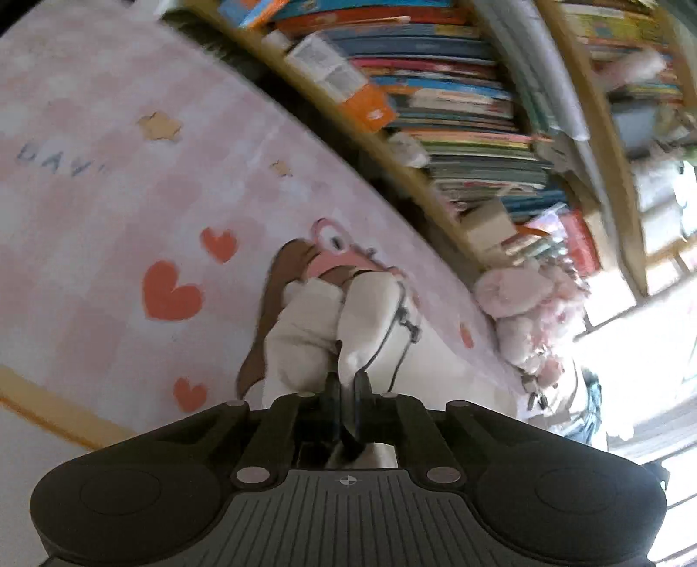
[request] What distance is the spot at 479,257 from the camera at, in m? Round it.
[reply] approx. 0.49 m
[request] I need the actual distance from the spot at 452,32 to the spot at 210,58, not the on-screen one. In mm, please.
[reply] approx. 290 mm
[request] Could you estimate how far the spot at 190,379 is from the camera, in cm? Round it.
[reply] approx. 14 cm
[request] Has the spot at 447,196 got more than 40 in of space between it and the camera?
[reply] no
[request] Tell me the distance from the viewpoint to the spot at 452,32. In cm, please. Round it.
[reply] approx. 29 cm
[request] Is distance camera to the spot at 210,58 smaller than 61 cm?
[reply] yes
